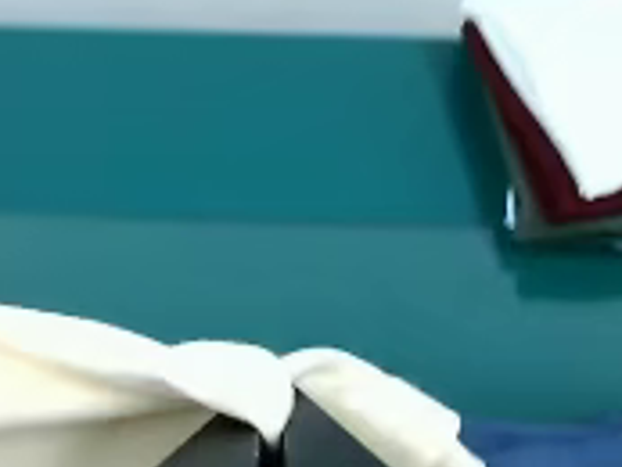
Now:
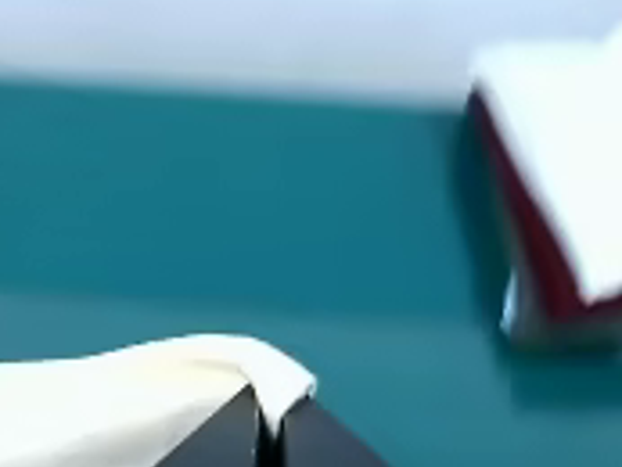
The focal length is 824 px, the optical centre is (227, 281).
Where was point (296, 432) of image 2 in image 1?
on the gripper
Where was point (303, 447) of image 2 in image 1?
on the gripper
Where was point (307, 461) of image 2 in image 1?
on the gripper
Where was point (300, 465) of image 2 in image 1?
on the gripper
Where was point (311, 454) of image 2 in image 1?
on the gripper
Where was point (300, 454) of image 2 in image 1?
on the gripper
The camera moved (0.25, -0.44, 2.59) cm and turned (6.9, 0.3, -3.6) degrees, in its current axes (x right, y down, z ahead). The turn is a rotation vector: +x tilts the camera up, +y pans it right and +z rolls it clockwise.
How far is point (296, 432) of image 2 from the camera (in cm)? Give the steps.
Same point in image 1: it moves with the camera, so can't triangulate
Estimated depth: about 14.0 cm
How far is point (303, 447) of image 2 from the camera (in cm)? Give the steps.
Same point in image 1: it moves with the camera, so can't triangulate
Estimated depth: about 13.3 cm
